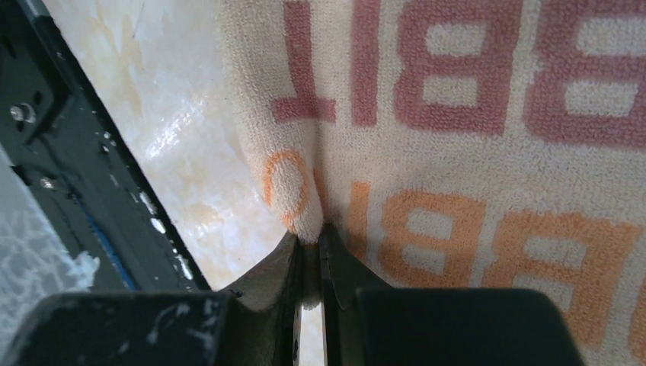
Is the arm lined up on the cloth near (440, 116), give or take 1 inch? Answer in JSON. -> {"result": false}
